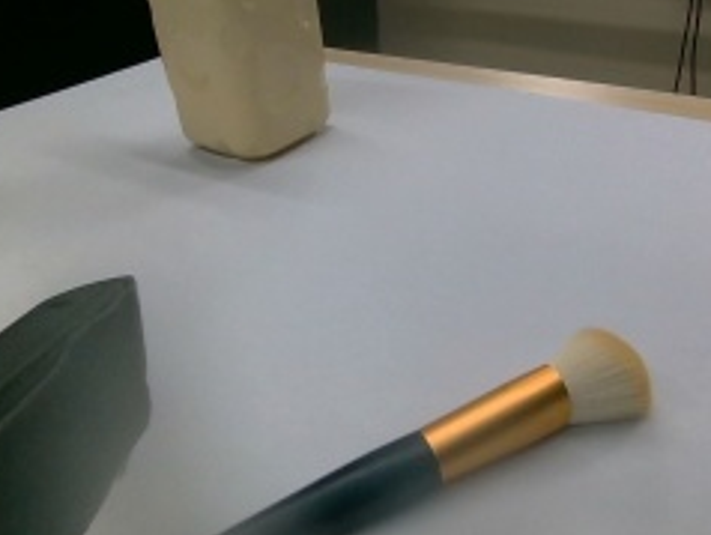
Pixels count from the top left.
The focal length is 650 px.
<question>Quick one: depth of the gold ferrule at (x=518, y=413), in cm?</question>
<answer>19.3 centimeters.</answer>
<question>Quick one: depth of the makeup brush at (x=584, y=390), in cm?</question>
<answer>19.8 centimeters.</answer>
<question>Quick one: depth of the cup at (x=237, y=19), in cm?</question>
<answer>35.8 centimeters.</answer>
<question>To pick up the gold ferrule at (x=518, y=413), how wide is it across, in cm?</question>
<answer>1.8 centimeters.</answer>
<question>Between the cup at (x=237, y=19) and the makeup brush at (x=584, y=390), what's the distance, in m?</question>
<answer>0.276 meters.</answer>
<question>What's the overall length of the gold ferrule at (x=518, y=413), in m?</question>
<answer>0.044 meters.</answer>
